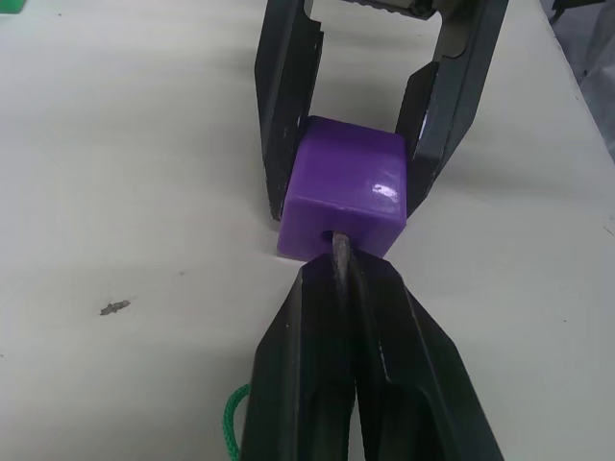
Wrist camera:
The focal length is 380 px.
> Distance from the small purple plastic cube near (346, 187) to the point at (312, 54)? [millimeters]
The distance is about 35 mm.
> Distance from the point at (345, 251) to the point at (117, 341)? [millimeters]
The distance is about 65 mm.
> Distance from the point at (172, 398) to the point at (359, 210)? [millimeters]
The distance is about 65 mm.
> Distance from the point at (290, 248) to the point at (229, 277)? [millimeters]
The distance is about 20 mm.
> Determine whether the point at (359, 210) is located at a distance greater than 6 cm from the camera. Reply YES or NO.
YES
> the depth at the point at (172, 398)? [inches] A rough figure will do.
4 in or so.
